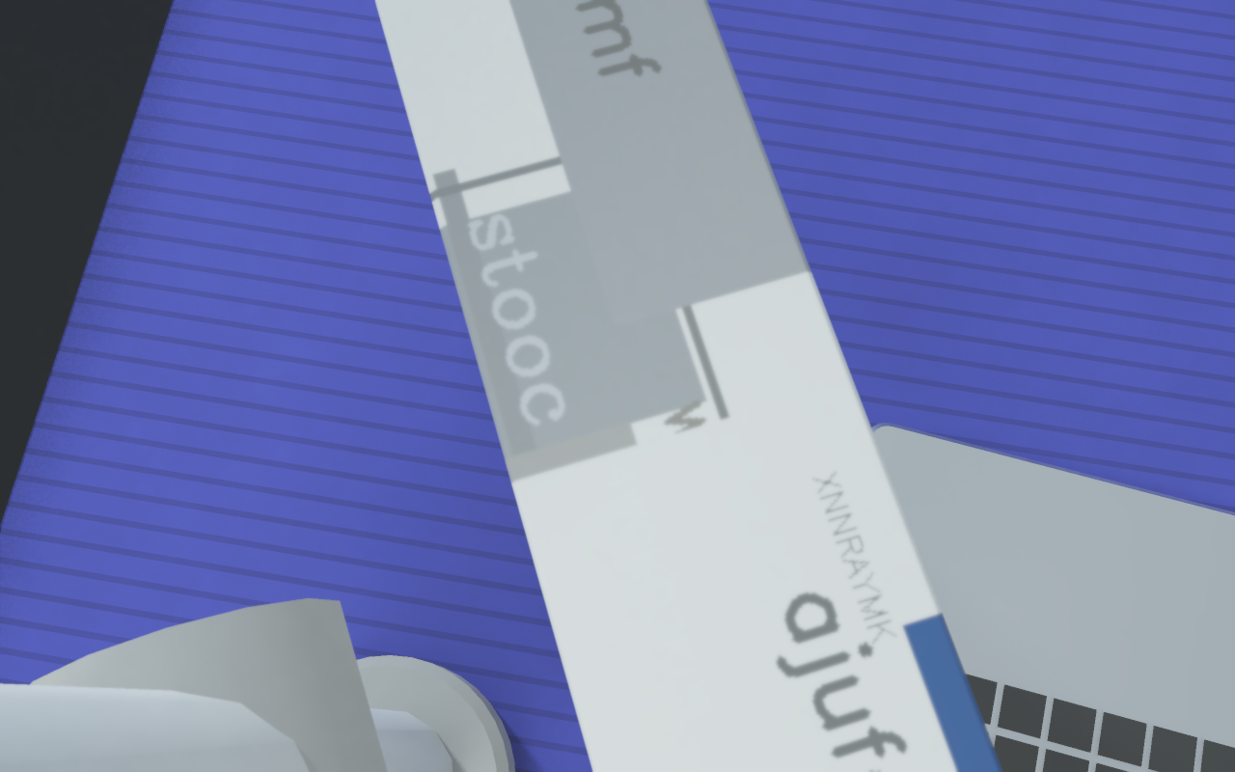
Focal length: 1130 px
Can you tell me which is farther away, the spot at column 170, row 629 or the spot at column 459, row 744? Return JSON.
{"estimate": "spot at column 459, row 744"}
Quick one: depth of the spot at column 311, row 344 (cm)? Return JSON.
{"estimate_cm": 48.1}
Depth to the spot at column 1082, row 397, please. (Unit: cm) Return JSON.
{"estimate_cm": 47.6}
the camera and the spot at column 1165, row 539 less than 26 cm apart? Return JSON.
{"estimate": false}
